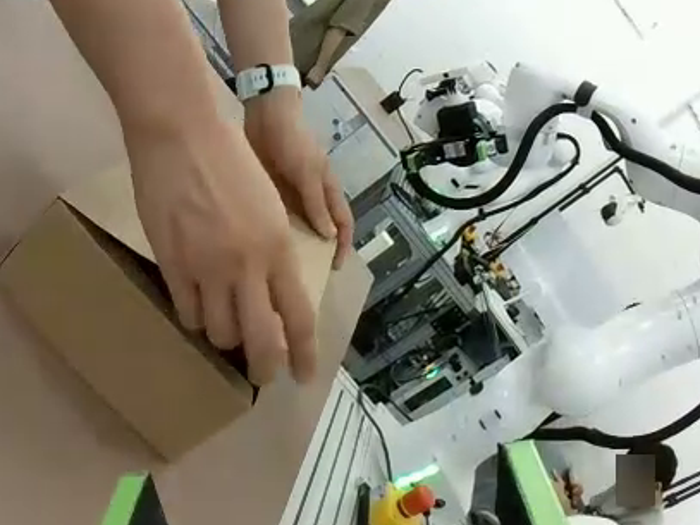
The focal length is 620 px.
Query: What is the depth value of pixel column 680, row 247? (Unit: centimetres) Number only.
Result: 368.1
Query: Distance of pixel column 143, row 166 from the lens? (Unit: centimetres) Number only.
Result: 34.8
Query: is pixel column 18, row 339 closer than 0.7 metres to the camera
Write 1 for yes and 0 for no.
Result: 1
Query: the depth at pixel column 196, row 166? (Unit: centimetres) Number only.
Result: 34.8
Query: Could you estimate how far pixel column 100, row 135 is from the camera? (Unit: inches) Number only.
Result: 23.4
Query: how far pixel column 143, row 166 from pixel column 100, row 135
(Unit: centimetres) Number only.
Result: 28.9
